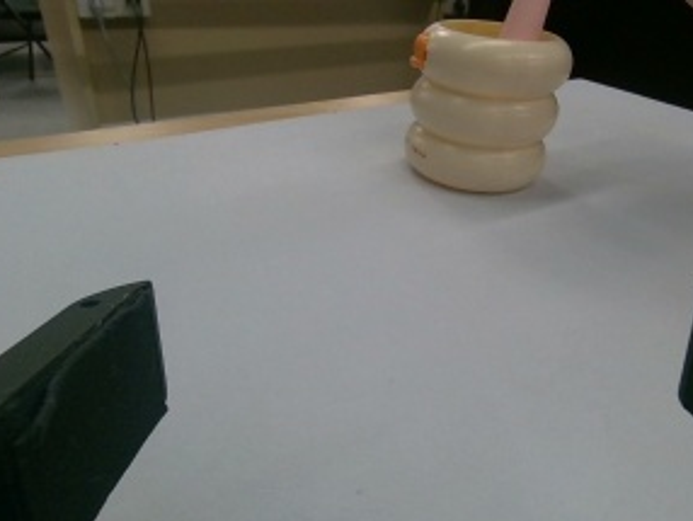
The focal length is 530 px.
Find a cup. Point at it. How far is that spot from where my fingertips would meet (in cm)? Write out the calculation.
Where the fingertips would meet: pixel (411, 326), depth ≈ 11.4 cm
Cup: pixel (483, 110), depth ≈ 33.6 cm
Forward = object depth - fingertip depth = 33.6 - 11.4 = 22.2 cm
Right of the fingertips ≈ 6.5 cm
Down from the fingertips ≈ -12.3 cm
Straight-line distance = sqrt(forward^2 + right^2 + down^2) = sqrt(22.2^2 + 6.5^2 + (-12.3)^2) = 26.2 cm
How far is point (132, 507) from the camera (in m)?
0.164
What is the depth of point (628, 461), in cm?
19.1
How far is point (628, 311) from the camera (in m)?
0.270
